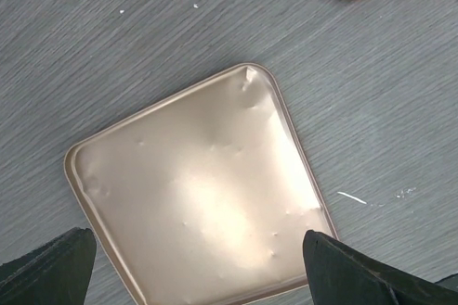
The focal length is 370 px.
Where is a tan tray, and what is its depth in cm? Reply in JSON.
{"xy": [196, 191], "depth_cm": 30.3}
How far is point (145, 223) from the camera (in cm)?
31.8
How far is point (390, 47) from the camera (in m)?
0.252
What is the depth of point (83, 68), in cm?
28.6
